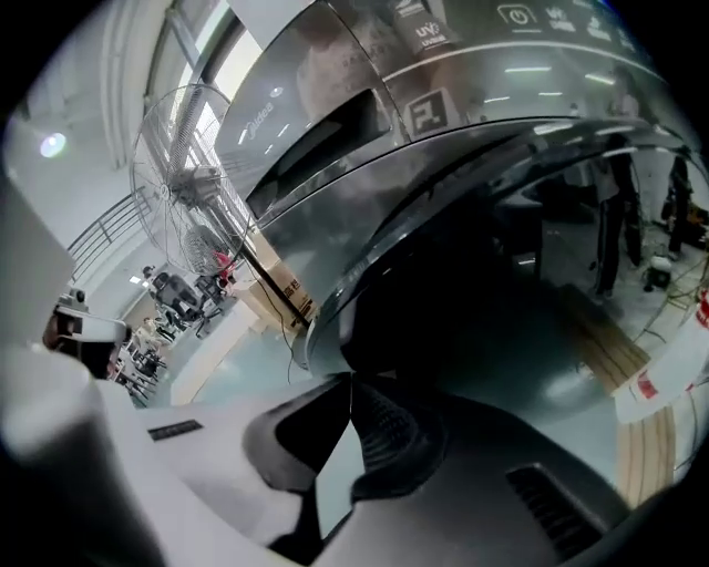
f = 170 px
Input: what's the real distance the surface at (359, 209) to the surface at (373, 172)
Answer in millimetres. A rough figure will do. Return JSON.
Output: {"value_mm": 30}
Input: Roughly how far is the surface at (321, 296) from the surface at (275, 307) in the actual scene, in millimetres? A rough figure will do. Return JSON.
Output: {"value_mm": 892}
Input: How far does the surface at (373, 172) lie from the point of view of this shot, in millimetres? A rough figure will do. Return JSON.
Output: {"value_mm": 93}
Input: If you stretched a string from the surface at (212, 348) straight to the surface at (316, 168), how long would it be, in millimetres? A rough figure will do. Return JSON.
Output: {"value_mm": 2461}
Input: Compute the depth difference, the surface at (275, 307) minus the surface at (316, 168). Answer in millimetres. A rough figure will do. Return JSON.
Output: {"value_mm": 893}
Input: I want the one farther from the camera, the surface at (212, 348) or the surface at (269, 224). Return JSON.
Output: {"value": "surface at (212, 348)"}
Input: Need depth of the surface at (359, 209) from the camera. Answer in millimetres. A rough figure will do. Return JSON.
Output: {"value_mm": 118}
